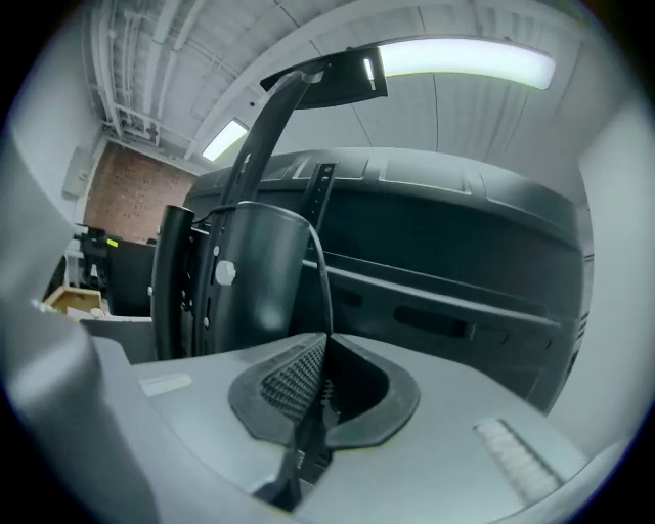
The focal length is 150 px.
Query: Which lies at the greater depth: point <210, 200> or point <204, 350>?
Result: Point <210, 200>.
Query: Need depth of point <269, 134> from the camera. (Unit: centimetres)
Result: 15.5 cm.
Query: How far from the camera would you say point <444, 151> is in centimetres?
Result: 117.1 cm.
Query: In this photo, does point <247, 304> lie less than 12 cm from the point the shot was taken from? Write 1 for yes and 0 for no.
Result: 1
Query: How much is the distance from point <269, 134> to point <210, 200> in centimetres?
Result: 34.2 cm.
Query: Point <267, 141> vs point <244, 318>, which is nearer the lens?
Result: Point <244, 318>.
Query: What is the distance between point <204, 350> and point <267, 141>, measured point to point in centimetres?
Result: 27.1 cm.
